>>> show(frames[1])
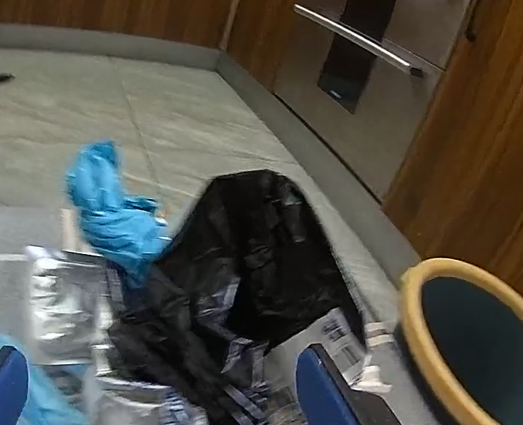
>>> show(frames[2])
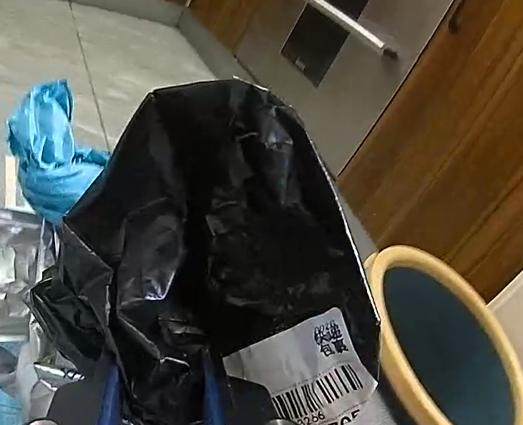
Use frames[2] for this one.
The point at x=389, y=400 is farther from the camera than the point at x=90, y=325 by 21.2 centimetres.
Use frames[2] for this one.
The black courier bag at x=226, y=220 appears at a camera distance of 10.2 centimetres.
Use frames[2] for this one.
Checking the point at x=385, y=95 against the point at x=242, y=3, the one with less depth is the point at x=385, y=95.
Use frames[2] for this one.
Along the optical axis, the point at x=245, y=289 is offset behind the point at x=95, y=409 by 2.8 centimetres.
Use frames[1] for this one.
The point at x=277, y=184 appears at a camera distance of 15.6 centimetres.
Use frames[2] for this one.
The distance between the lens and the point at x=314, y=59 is 100.7 centimetres.
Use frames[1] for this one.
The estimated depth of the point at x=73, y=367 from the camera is 23.6 centimetres.
